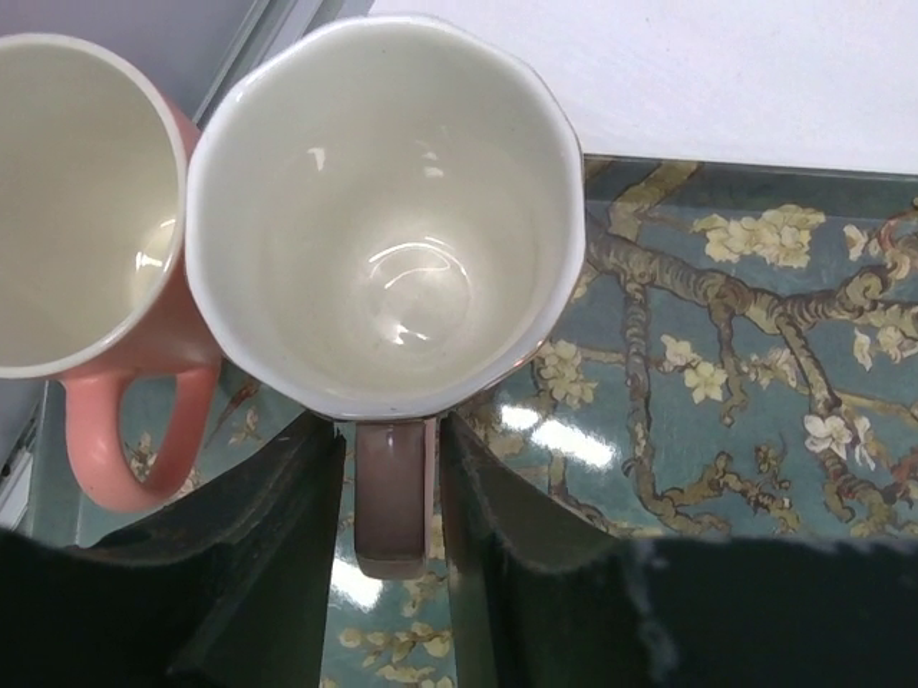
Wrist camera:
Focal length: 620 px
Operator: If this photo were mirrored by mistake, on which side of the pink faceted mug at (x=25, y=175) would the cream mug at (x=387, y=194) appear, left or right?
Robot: Left.
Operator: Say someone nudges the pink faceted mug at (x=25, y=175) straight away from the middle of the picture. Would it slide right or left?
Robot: Left.
